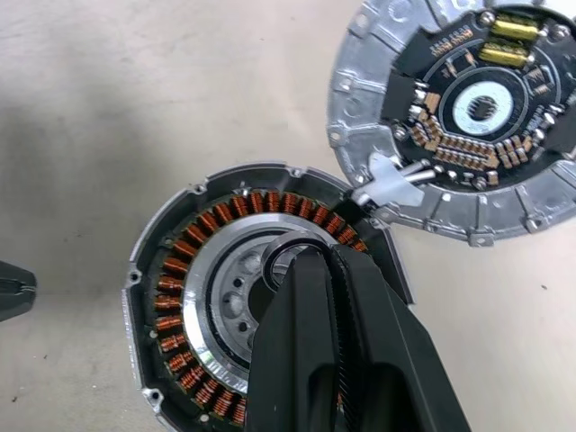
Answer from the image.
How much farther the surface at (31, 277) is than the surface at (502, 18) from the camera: 0.024 m.
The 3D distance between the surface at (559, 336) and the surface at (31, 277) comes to 0.220 m.
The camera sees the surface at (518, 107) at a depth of 0.106 m.
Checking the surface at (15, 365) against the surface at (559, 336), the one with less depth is the surface at (15, 365).
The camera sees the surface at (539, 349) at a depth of 0.161 m.
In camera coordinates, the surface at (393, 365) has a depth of 0.055 m.
